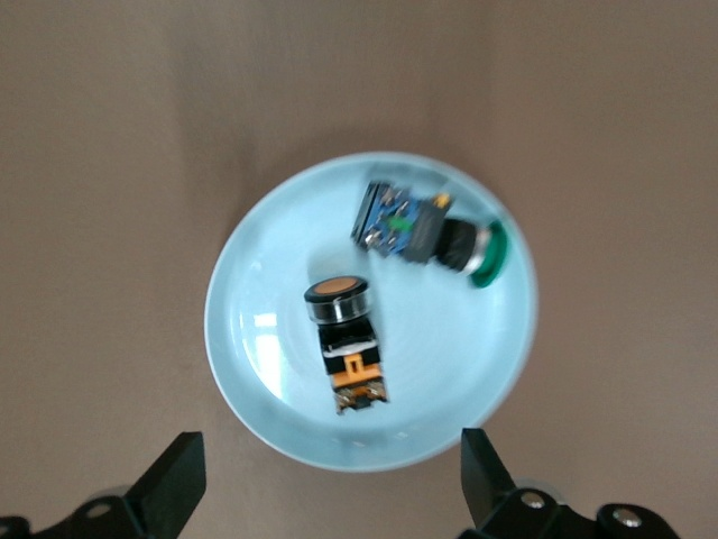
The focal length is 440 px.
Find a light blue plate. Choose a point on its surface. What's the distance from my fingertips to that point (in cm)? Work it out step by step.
Where the fingertips would meet: at (335, 438), depth ≈ 16.4 cm
Light blue plate: at (454, 339), depth ≈ 27.0 cm
Ahead = object depth − fingertip depth = 27.0 − 16.4 = 10.6 cm
Right of the fingertips ≈ 6.8 cm
Down from the fingertips ≈ -2.2 cm
Total distance = √(ahead² + right² + down²) = √(10.6² + 6.8² + (-2.2)²) = 12.8 cm
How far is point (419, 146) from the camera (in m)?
0.238
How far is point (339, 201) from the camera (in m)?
0.236
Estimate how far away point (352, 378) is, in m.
0.231
